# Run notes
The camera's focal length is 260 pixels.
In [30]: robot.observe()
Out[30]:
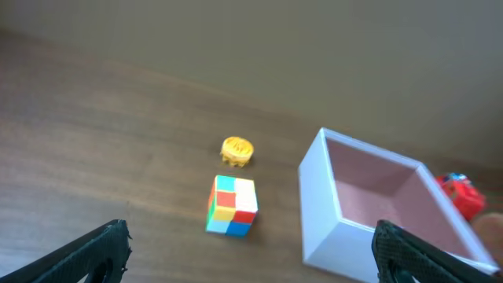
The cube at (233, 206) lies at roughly 28.9 centimeters from the camera.
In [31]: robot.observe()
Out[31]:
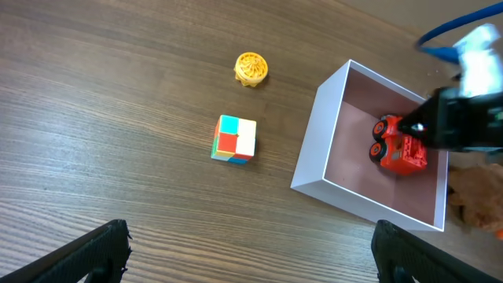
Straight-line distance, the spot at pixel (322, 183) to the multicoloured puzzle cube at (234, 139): 12.4 centimeters.
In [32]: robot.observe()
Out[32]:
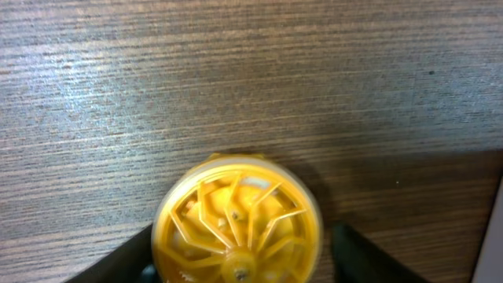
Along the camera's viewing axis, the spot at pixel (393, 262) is 6.3 centimeters out.
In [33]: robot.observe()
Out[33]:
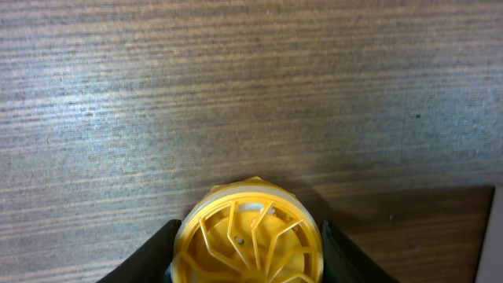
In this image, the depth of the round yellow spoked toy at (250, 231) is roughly 8.3 centimeters.
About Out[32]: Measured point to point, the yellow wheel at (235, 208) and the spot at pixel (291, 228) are 1.9 centimeters apart.
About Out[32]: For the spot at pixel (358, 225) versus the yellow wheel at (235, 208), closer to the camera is the yellow wheel at (235, 208).
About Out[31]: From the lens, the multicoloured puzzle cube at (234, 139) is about 33.1 centimeters away.
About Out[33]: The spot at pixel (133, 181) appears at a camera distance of 10.1 centimeters.
